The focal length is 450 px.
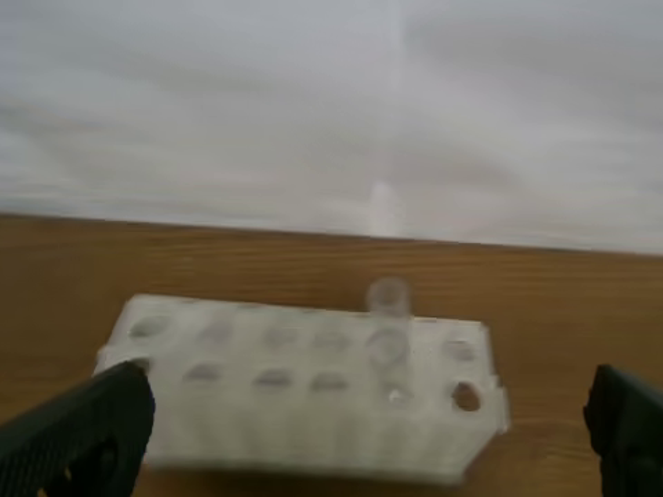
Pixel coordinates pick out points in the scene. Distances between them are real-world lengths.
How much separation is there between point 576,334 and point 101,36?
14.95 inches

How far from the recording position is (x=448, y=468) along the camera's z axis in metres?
0.256

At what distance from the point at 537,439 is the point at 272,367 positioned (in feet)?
0.603

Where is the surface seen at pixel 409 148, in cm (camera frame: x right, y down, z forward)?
(5.7, -7.2, 32.5)

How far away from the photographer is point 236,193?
14.39 inches

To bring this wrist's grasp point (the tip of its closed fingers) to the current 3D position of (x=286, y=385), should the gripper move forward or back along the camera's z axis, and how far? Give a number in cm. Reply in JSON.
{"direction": "forward", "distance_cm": 11.0}

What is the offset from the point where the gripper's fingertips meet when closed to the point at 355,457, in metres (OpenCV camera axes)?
(0.006, 0.088, 0.157)

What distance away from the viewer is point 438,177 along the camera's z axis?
0.341m

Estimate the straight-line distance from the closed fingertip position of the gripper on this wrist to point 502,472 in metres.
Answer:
0.216

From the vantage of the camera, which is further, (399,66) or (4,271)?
(4,271)

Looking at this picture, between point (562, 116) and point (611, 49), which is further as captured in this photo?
point (562, 116)

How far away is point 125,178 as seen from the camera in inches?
14.24

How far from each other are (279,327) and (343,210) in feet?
0.554

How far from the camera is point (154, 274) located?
14.07 inches

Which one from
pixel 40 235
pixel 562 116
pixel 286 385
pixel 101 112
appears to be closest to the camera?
pixel 286 385

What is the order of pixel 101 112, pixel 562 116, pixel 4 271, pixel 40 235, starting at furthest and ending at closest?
pixel 40 235, pixel 4 271, pixel 101 112, pixel 562 116

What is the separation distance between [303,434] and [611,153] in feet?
0.945

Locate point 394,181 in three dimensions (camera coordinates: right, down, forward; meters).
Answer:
(0.049, -0.052, 0.347)

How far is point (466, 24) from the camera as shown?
260 mm

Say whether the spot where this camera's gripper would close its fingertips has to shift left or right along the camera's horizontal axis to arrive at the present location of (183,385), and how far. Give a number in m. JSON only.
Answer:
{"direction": "left", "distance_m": 0.075}

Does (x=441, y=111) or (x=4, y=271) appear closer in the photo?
(x=441, y=111)

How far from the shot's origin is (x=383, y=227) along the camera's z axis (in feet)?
1.256

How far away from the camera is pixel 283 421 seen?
215mm

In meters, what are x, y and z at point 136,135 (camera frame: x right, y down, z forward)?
(-0.137, -0.080, 0.332)

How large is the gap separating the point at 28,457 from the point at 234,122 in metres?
0.275

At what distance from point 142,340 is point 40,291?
18.3 cm

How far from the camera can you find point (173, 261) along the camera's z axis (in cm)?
36.6
